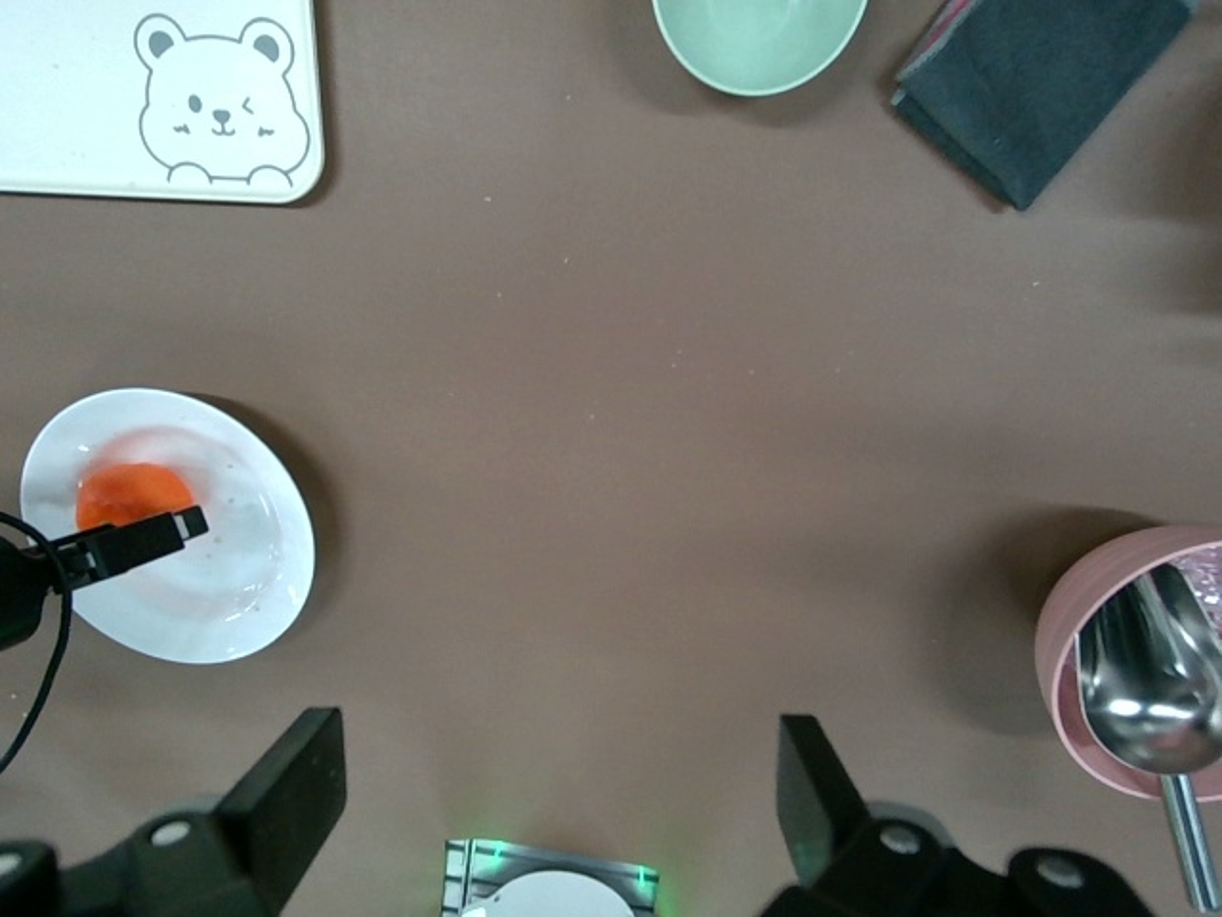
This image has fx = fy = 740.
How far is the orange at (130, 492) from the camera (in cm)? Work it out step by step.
Real span ≈ 8.6 cm
Opposite edges: (76, 499), (192, 486)
Apparent span = √((192 - 76)² + (499 - 486)²) = 117 px
Depth = focal length · real span / apparent span = 740 · 8.6 / 117 = 54.4 cm
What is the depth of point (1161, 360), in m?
0.497
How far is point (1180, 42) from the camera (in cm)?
44.0
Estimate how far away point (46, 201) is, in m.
0.511
